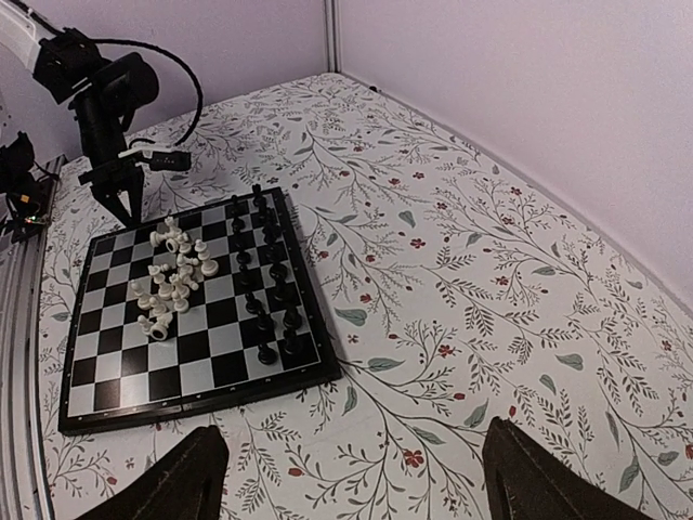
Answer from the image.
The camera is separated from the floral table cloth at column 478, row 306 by 14.2 in.
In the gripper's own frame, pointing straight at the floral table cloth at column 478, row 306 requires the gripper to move down.
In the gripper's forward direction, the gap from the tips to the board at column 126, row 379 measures 6.0 in.
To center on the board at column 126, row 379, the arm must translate left.
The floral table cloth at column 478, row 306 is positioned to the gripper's right.
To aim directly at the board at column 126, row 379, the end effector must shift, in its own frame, down.
